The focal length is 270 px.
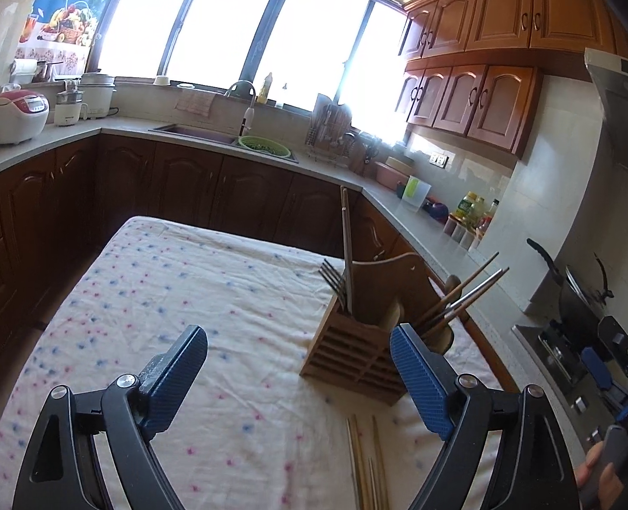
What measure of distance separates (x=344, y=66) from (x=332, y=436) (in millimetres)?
2087

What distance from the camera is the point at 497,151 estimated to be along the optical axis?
2.892ft

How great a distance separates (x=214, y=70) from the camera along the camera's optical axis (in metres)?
1.465

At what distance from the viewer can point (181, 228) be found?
49.5cm

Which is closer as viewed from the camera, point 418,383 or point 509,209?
point 418,383

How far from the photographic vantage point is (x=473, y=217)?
114.9 cm

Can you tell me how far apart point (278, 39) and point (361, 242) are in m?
1.547

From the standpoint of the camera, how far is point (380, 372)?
291 millimetres

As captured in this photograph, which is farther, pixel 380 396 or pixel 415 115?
pixel 415 115

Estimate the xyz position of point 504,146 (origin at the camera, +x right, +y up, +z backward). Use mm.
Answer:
(746, 416, -775)

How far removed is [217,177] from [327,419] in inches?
46.30

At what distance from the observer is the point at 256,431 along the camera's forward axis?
22.9 cm

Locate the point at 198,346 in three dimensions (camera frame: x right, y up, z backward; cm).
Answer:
(-4.7, -3.8, -9.7)

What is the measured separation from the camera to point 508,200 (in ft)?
2.641

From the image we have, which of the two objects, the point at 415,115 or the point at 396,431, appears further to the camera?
the point at 415,115

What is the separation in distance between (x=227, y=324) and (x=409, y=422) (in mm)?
286

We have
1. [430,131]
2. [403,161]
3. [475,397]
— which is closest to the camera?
[475,397]

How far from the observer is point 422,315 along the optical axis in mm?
315

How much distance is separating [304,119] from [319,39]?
0.686 metres

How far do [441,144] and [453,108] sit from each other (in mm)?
505

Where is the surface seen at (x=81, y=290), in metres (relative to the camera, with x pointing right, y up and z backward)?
(-0.328, -0.051, -0.269)

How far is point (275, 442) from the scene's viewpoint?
0.737 ft

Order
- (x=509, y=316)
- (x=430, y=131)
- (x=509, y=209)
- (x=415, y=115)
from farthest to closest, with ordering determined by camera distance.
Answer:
(x=430, y=131), (x=415, y=115), (x=509, y=209), (x=509, y=316)
